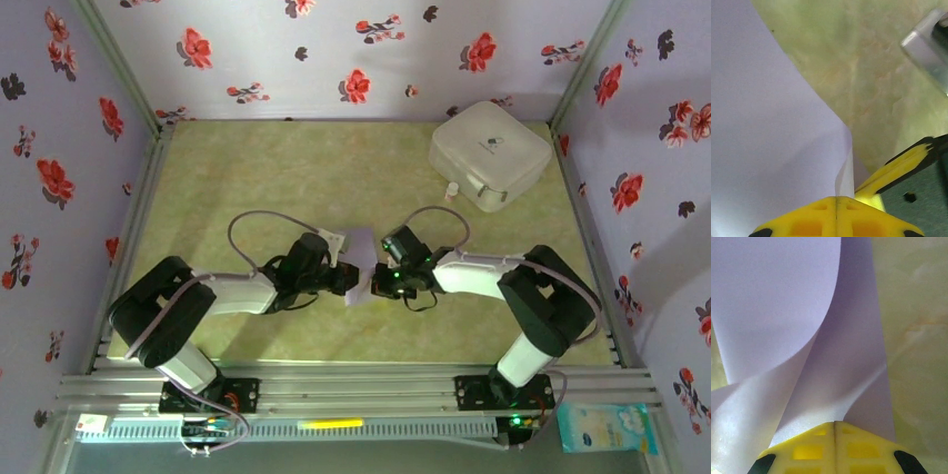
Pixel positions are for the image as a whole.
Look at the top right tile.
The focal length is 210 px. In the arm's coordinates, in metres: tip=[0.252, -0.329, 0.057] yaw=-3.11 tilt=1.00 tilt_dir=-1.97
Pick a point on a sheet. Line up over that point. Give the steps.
Sheet: pixel (742, 134)
Where the gripper would land: (798, 197)
Error right in the picture ≈ -0.037 m
Error up in the picture ≈ 0.032 m
Picture right, in the arm's axes = (cos(yaw), sin(yaw)) = (cos(-3.11), sin(-3.11)) = (-1.000, -0.032)
Picture up, in the arm's axes = (-sin(yaw), cos(yaw)) = (0.032, -1.000)
Move = error right × picture right + error up × picture up = -0.037 × (-1.000, -0.032) + 0.032 × (0.032, -1.000) = (0.038, -0.031) m
New position = tip + move = (0.252, -0.329) + (0.038, -0.031) = (0.290, -0.360) m
Distance to move = √(0.038² + (-0.031)²) = 0.049 m
Lined up before the move (within 0.02 m)? 0.049 ≥ 0.02, so no
